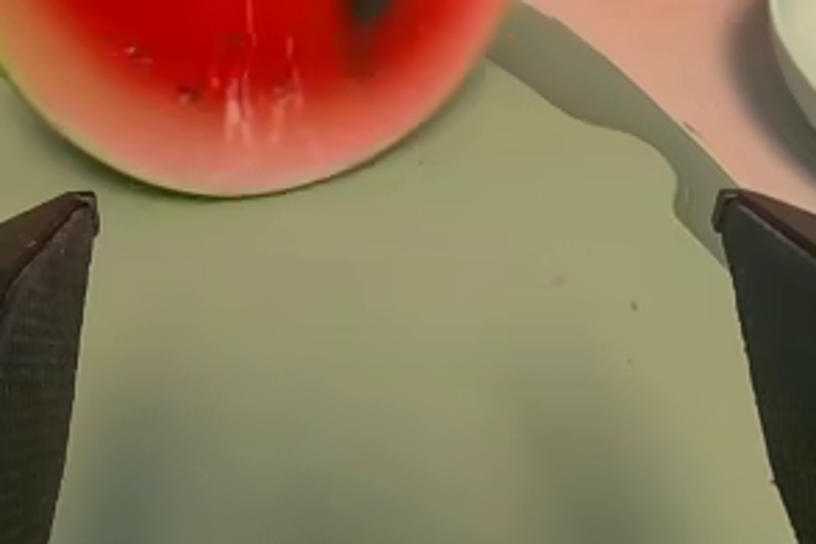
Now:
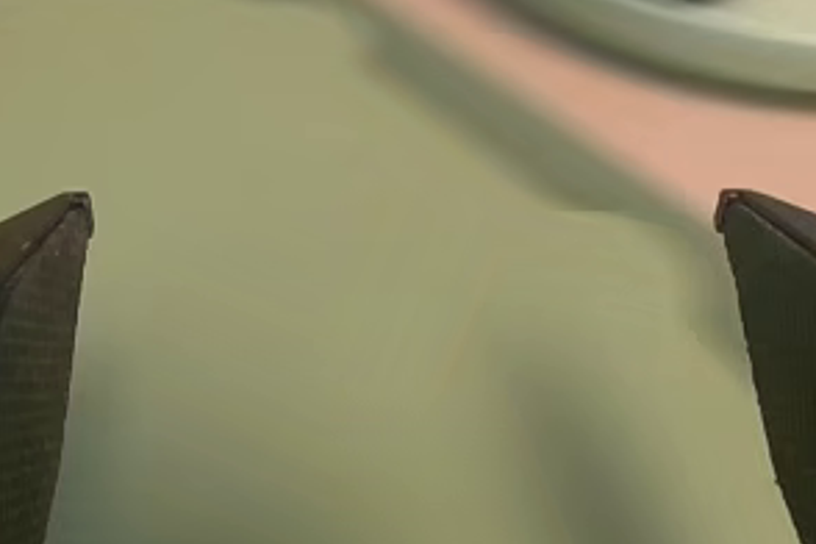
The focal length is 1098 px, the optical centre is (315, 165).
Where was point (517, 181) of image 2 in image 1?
hidden
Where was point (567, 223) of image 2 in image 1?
out of view
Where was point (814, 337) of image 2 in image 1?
on the gripper
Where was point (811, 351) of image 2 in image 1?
on the gripper
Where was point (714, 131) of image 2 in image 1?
out of view
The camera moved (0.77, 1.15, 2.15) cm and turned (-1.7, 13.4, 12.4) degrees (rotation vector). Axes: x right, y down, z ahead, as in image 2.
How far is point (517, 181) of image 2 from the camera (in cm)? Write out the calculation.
In image 1: hidden, so can't triangulate
Depth by eye ~ 22.1 cm
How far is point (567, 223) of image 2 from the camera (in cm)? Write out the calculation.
In image 1: out of view, so can't triangulate
Depth by eye ~ 21.2 cm
